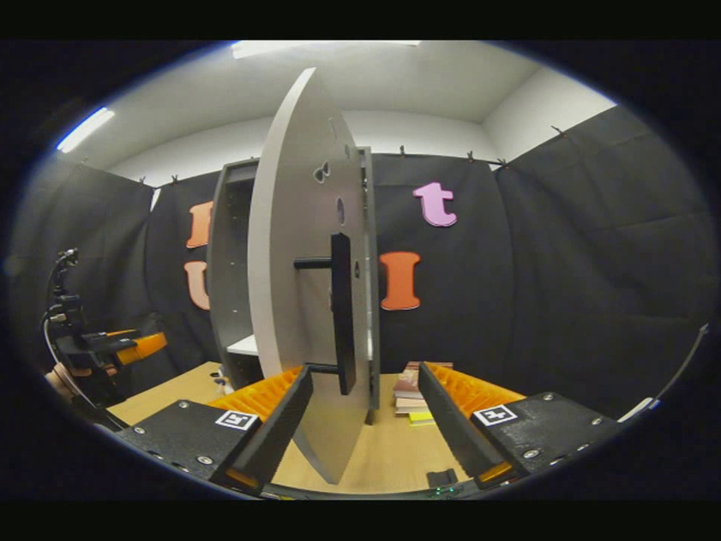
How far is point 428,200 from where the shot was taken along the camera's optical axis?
101.5cm

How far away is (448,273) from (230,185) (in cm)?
90.7

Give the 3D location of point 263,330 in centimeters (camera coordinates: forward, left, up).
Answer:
(13.8, 6.2, -4.3)

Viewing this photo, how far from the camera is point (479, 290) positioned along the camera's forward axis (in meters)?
0.977

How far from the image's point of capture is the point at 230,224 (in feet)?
1.871

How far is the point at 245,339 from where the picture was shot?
618 millimetres

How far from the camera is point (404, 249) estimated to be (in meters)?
1.015

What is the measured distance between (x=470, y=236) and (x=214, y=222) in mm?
990

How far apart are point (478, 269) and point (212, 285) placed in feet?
3.317

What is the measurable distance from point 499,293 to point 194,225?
4.838 ft

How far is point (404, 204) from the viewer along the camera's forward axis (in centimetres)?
102.4

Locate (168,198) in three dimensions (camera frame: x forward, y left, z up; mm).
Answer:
(886, 989, 431)

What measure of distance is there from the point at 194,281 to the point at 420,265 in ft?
3.448

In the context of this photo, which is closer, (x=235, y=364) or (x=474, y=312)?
(x=235, y=364)

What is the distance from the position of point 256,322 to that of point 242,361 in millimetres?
593

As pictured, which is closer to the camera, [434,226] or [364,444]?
[364,444]

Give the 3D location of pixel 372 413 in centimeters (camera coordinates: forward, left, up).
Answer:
(61.3, -3.9, -49.8)

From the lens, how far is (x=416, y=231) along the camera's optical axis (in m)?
1.015

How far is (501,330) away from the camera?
962 mm

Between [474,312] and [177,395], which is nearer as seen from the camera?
[177,395]

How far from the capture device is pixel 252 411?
0.269 ft
